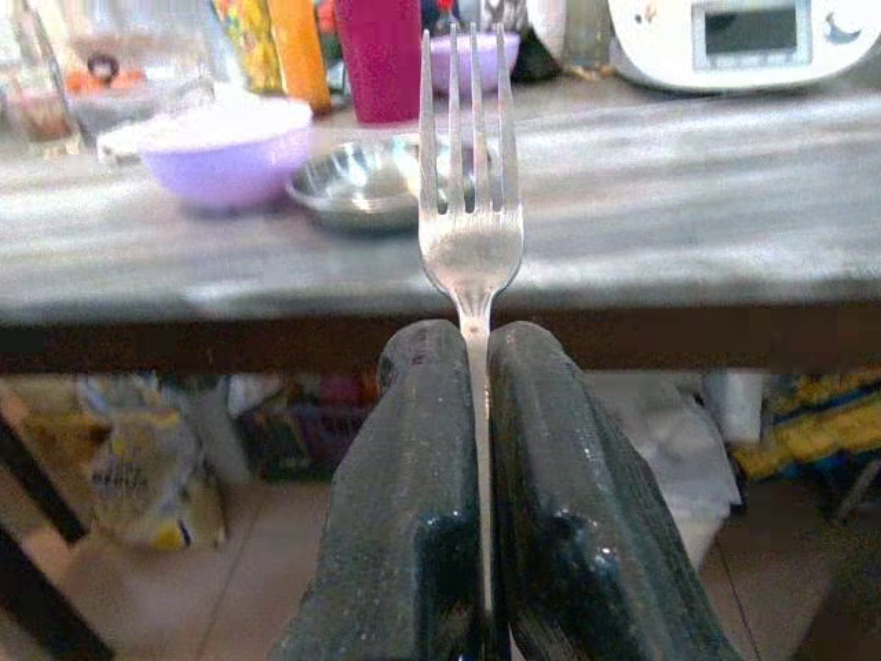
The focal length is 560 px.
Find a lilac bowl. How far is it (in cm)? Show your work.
Position in the image: (225, 157)
Edge pixels: (146, 165), (308, 149)
Apparent size = √((308 - 146)² + (165 - 149)²) = 163 px
Physical size ≈ 11.5 cm
Distance from the camera = focal length · physical size / apparent size = 560 · 11.5 / 163 = 39.5 cm
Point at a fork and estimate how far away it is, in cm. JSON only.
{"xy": [470, 248], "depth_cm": 12.3}
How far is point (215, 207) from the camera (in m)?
0.427
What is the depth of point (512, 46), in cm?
69.9
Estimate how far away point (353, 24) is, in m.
0.581
